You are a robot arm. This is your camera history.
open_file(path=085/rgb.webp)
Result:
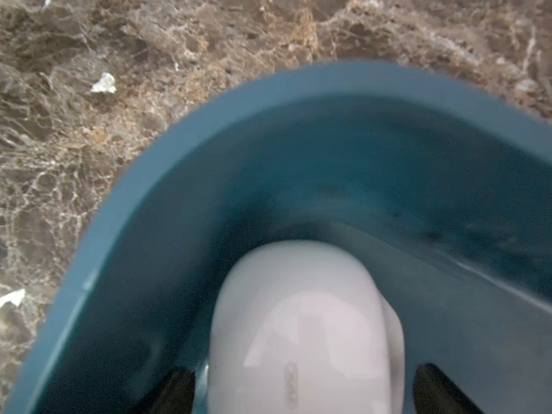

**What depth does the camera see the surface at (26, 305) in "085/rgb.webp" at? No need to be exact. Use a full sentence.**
The depth of the surface at (26, 305) in "085/rgb.webp" is 5 inches.

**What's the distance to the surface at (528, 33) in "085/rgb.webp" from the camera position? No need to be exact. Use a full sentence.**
The surface at (528, 33) in "085/rgb.webp" sits 5 inches from the camera.

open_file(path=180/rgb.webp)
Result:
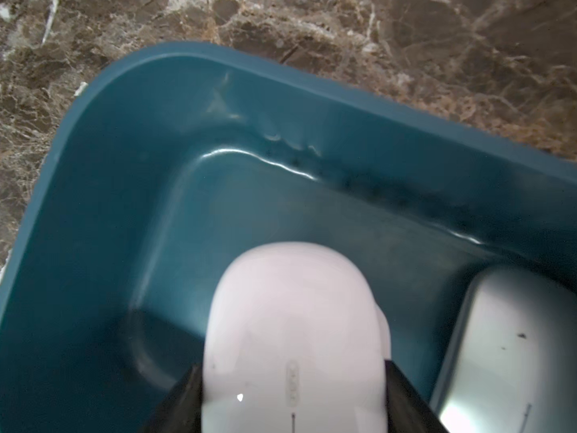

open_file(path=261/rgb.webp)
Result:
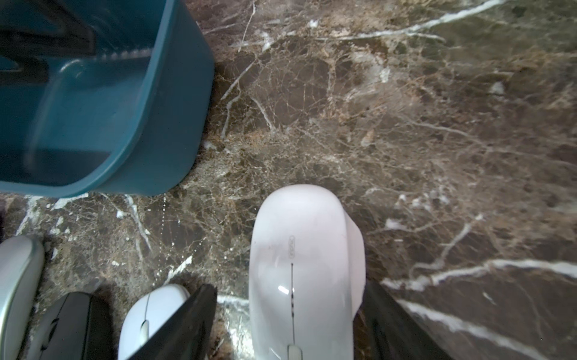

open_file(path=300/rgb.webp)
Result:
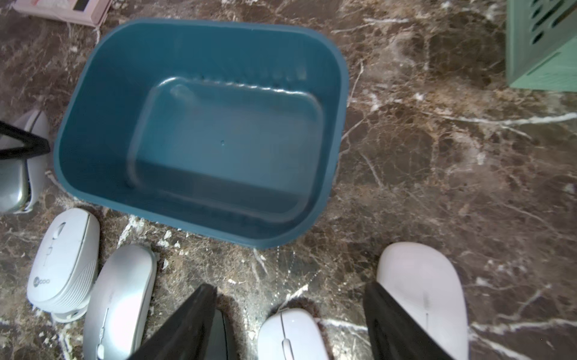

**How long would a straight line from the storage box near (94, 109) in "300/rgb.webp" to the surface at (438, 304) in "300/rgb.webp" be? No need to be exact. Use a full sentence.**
As the crow flies, the storage box near (94, 109) in "300/rgb.webp" to the surface at (438, 304) in "300/rgb.webp" is 13 inches.

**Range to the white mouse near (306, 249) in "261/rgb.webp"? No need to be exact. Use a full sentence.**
Relative to the camera, the white mouse near (306, 249) in "261/rgb.webp" sits at a depth of 4 inches.

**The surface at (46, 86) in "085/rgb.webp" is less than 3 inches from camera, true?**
No.

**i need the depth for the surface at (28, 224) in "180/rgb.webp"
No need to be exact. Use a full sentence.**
The surface at (28, 224) in "180/rgb.webp" is at a depth of 4 inches.

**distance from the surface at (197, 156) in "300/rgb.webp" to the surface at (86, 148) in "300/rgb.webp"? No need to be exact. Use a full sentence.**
The 3D distance between the surface at (197, 156) in "300/rgb.webp" and the surface at (86, 148) in "300/rgb.webp" comes to 4 inches.

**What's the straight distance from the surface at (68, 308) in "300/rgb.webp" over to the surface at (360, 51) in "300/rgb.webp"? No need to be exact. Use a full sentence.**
The straight-line distance between the surface at (68, 308) in "300/rgb.webp" and the surface at (360, 51) in "300/rgb.webp" is 16 inches.

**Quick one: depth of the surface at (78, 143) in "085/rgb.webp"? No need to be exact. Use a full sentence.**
The camera's distance to the surface at (78, 143) in "085/rgb.webp" comes out to 5 inches.

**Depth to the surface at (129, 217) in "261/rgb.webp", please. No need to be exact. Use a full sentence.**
The surface at (129, 217) in "261/rgb.webp" is at a depth of 7 inches.

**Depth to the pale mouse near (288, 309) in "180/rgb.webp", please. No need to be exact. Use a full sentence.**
The depth of the pale mouse near (288, 309) in "180/rgb.webp" is 3 inches.

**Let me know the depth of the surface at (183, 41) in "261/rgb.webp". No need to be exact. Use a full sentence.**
The camera is separated from the surface at (183, 41) in "261/rgb.webp" by 5 inches.

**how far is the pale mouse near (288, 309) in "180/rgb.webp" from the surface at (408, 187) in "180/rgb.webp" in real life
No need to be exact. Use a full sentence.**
The straight-line distance between the surface at (408, 187) in "180/rgb.webp" and the pale mouse near (288, 309) in "180/rgb.webp" is 3 inches.

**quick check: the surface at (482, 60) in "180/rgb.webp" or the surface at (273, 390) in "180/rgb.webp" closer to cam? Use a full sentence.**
Looking at the surface at (482, 60) in "180/rgb.webp" and the surface at (273, 390) in "180/rgb.webp", the camera sits closer to the surface at (273, 390) in "180/rgb.webp".

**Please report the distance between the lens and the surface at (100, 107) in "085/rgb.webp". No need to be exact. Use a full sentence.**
The depth of the surface at (100, 107) in "085/rgb.webp" is 5 inches.

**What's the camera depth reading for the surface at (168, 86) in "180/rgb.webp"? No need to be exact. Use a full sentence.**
Relative to the camera, the surface at (168, 86) in "180/rgb.webp" sits at a depth of 5 inches.

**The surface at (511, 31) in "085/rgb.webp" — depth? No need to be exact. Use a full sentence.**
Relative to the camera, the surface at (511, 31) in "085/rgb.webp" sits at a depth of 5 inches.

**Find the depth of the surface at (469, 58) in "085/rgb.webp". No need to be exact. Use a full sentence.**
From the look of it, the surface at (469, 58) in "085/rgb.webp" is 5 inches from the camera.

